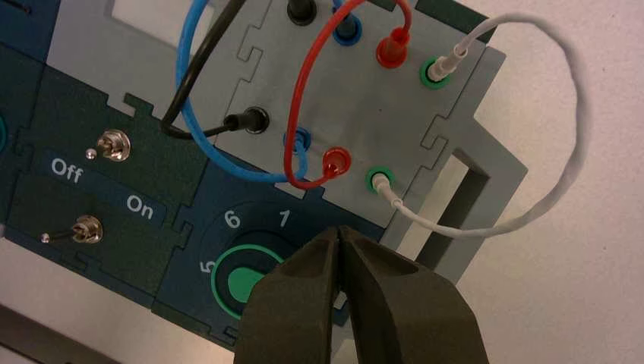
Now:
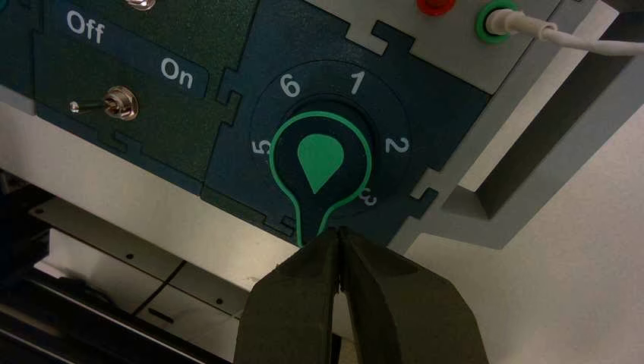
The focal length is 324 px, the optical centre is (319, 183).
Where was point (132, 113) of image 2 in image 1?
[96, 237]
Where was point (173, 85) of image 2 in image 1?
[136, 216]
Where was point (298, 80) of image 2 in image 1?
[239, 215]
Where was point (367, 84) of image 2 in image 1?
[292, 219]
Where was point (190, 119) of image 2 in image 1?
[147, 243]
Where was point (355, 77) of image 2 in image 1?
[282, 214]
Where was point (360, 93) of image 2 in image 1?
[287, 226]
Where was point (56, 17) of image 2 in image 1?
[43, 163]
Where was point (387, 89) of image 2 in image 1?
[307, 223]
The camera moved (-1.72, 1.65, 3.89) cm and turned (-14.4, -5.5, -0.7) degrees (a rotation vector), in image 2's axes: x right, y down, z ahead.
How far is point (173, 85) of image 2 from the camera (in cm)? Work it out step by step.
Same point in image 1: (136, 216)
Lens distortion: small
Corrected for the turn = (136, 216) rotated by (14.4, 5.5, 0.7) degrees = (174, 132)
Parallax in y = 132 − 85 = 47 px
Pixels from centre = 132 − 183 = -51 px
Depth = (focal length × move down − pixels from centre × move ahead) ÷ parallax = (324 × 1.65 − (-51) × 3.89) ÷ 47 = (534.6 − (-198.39)) ÷ 47 = 732.99 ÷ 47 = 15.6 cm
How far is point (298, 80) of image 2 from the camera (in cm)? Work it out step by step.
Same point in image 1: (239, 215)
Lens distortion: small
Corrected for the turn = (239, 215) rotated by (14.4, 5.5, 0.7) degrees = (271, 132)
Parallax in y = 132 − 80 = 52 px
Pixels from centre = 132 − 183 = -51 px
Depth = (focal length × move down − pixels from centre × move ahead) ÷ parallax = (324 × 1.65 − (-51) × 3.89) ÷ 52 = (534.6 − (-198.39)) ÷ 52 = 732.99 ÷ 52 = 14.1 cm
